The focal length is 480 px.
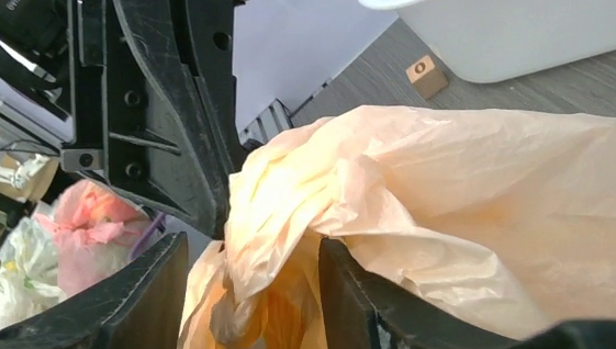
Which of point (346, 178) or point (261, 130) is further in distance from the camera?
point (261, 130)

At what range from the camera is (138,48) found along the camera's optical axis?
0.550ft

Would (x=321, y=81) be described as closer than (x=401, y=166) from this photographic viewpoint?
No

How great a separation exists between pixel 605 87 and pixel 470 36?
0.112 m

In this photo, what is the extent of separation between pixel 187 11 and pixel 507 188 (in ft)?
0.433

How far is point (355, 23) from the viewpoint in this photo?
2.520 feet

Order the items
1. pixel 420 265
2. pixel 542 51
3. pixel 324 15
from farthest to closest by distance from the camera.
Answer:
1. pixel 324 15
2. pixel 542 51
3. pixel 420 265

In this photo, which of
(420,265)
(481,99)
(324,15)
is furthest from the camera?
(324,15)

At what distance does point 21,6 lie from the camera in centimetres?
23.2

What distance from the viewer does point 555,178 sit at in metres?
0.164

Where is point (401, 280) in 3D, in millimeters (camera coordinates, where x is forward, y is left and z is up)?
(123, -23, -27)

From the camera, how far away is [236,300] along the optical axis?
130mm

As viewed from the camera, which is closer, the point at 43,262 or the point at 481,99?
the point at 481,99

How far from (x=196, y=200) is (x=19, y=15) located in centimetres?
15.8

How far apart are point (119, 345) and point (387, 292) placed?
5.2cm

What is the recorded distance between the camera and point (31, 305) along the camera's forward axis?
3.147 ft

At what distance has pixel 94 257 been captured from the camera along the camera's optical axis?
75.4 cm

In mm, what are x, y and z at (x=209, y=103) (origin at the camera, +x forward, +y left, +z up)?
(172, 37, 26)

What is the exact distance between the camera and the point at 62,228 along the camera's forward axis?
0.836m

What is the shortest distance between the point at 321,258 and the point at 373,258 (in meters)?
0.017

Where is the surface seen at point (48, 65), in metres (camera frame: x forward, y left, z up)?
(0.258, 0.148, 0.063)

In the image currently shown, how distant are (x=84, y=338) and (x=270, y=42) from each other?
72.4cm

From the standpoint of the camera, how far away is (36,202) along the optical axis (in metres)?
1.285
